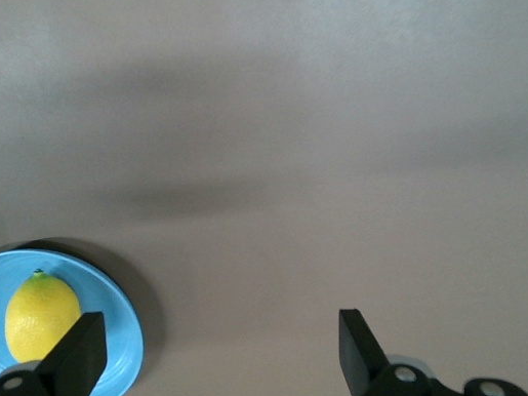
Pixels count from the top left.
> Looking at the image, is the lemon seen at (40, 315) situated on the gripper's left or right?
Left.
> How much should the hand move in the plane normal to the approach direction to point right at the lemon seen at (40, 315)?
Left by 173 millimetres and down by 90 millimetres.
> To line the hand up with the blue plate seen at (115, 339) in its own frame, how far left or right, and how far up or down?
Left by 124 millimetres and down by 140 millimetres.
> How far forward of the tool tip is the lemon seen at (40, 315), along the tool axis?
About 178 millimetres.
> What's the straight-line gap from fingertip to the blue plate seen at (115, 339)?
About 294 millimetres.
